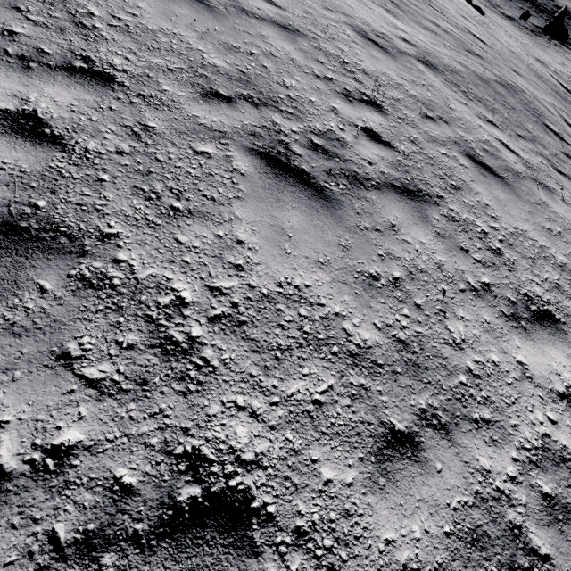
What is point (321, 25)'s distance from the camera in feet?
19.7

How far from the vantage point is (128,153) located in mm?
2641

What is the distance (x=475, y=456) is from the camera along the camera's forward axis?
7.25ft

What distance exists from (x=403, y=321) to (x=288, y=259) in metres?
1.23

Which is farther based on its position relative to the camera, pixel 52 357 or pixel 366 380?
pixel 366 380

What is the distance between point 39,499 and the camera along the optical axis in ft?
4.59

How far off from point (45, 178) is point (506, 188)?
6.47 metres

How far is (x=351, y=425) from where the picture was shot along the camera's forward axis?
6.71 feet

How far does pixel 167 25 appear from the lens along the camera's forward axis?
399 centimetres

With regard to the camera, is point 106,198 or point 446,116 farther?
point 446,116

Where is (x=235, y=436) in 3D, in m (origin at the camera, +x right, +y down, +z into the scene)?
(-0.31, 0.95, 1.79)

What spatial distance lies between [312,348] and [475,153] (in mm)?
5440

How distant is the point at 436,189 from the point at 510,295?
1748 mm

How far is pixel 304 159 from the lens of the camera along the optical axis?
3.46m

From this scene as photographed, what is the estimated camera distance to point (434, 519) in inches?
74.4

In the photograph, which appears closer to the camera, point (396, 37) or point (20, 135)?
point (20, 135)

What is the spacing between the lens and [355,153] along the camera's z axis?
3.88m

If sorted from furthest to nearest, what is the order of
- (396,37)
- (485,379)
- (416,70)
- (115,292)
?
(396,37)
(416,70)
(485,379)
(115,292)

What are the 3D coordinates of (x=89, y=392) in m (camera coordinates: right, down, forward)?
(-1.15, 0.63, 1.67)

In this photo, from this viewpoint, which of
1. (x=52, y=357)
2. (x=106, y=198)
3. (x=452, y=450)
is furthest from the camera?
(x=106, y=198)

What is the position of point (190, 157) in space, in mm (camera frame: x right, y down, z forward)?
(-955, -1287, 2869)

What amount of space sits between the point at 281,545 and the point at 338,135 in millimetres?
4338

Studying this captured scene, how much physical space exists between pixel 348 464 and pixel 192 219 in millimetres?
2249
